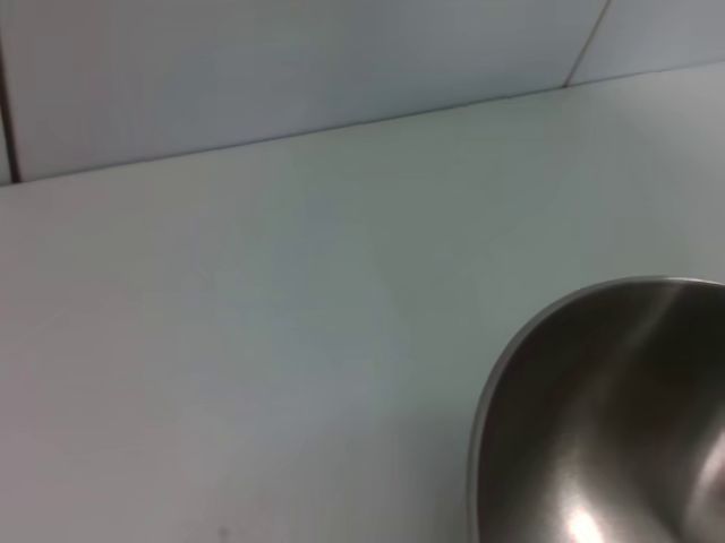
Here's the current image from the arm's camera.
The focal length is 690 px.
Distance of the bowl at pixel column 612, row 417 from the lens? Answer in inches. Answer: 11.5
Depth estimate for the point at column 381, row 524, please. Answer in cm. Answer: 26.5
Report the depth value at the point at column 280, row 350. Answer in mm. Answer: 310
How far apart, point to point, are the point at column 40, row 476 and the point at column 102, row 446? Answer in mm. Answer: 23
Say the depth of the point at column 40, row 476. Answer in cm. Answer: 25.0
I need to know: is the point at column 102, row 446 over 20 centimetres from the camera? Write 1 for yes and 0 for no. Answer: 1
